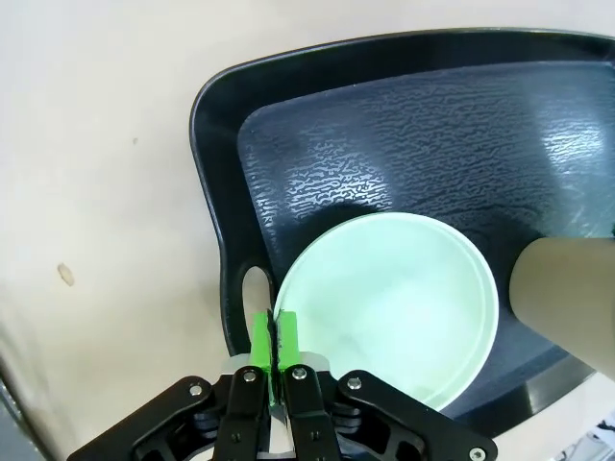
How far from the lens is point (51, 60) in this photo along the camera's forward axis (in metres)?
0.162

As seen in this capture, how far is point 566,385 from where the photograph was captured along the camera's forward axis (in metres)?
0.224

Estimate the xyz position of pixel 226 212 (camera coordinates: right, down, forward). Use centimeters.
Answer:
(-4.0, -1.1, 17.1)

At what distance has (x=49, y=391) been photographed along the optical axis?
0.198 m

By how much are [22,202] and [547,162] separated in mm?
362

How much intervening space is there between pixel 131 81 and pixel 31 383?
0.239 meters

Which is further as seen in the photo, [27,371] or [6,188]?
[27,371]

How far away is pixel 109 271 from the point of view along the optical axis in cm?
19.0

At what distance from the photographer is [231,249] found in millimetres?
172

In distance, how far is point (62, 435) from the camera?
20.6 centimetres

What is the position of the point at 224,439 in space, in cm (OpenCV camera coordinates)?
(-2.2, 5.4, 8.0)

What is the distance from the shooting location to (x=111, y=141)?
177 millimetres

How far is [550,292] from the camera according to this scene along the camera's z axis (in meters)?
0.168

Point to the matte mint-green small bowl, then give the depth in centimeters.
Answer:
(388, 306), 18.0 centimeters

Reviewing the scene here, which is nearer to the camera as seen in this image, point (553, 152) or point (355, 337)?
point (355, 337)

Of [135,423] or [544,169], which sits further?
[544,169]

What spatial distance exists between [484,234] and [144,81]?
230 mm

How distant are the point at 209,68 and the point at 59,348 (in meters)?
0.212
